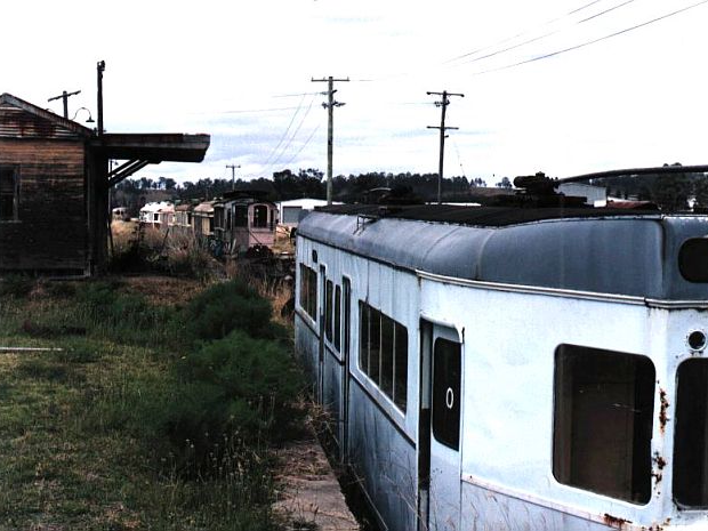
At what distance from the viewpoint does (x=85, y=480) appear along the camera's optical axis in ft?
23.4

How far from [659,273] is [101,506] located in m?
4.42

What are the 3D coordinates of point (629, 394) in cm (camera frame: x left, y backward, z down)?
(-117, -388, 55)

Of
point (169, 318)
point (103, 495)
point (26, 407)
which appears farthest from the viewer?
point (169, 318)

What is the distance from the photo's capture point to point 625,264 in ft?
12.7

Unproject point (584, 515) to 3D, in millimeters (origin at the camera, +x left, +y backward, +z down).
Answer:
(-1007, -4020, 1094)

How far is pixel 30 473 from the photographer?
285 inches

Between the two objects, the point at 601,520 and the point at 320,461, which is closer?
the point at 601,520

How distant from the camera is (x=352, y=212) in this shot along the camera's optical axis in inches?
360

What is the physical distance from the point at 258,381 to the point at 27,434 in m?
2.15

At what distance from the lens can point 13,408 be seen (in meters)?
9.64

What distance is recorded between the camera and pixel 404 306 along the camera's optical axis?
5.72 m

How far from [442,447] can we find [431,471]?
0.82 feet

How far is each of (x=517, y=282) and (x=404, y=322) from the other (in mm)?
1421

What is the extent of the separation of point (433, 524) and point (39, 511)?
2.90 meters

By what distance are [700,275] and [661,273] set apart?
0.56 feet

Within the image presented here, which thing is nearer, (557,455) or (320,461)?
(557,455)

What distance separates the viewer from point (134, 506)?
6463 mm

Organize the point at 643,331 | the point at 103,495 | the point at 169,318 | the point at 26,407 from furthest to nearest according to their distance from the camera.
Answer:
1. the point at 169,318
2. the point at 26,407
3. the point at 103,495
4. the point at 643,331

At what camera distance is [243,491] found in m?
6.58

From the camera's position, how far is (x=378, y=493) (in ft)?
21.9

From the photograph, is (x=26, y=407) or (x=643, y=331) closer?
(x=643, y=331)

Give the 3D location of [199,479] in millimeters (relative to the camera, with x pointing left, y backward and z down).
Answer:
(1177, -7025, 1625)
